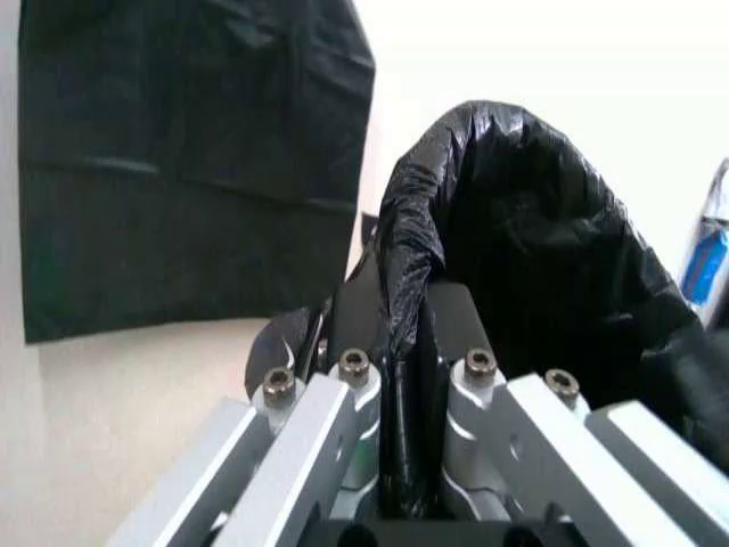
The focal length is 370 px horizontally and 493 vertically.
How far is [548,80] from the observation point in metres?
0.611

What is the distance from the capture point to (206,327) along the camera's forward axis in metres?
0.412

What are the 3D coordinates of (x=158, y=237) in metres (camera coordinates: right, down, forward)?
(-0.187, -0.028, 0.336)

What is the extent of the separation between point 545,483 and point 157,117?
0.340 m

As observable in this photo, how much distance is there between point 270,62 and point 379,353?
0.316 m

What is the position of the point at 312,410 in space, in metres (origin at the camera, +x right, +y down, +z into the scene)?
(-0.010, 0.020, 0.074)

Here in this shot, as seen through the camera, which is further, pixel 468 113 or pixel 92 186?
pixel 92 186

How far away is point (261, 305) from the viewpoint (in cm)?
41.8

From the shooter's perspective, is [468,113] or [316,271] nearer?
[468,113]

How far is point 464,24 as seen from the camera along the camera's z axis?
0.486 meters

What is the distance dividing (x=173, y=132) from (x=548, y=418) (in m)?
0.338

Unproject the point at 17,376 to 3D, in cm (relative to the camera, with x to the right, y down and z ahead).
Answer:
(-31.0, 6.6, 32.8)

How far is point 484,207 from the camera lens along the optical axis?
0.581ft

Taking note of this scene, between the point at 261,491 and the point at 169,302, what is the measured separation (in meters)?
0.346

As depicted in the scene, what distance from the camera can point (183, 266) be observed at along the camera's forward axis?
0.359m

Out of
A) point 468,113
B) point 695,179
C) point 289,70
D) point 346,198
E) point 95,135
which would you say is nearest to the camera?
point 468,113

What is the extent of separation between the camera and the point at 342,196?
1.416 feet

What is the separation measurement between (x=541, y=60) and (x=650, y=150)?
0.507 m

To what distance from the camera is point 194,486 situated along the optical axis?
0.064 metres

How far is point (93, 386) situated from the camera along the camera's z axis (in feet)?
1.202

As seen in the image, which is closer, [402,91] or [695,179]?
[402,91]

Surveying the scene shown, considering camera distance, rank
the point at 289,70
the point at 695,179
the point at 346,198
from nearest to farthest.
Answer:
the point at 289,70, the point at 346,198, the point at 695,179

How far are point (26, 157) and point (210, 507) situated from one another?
303 mm
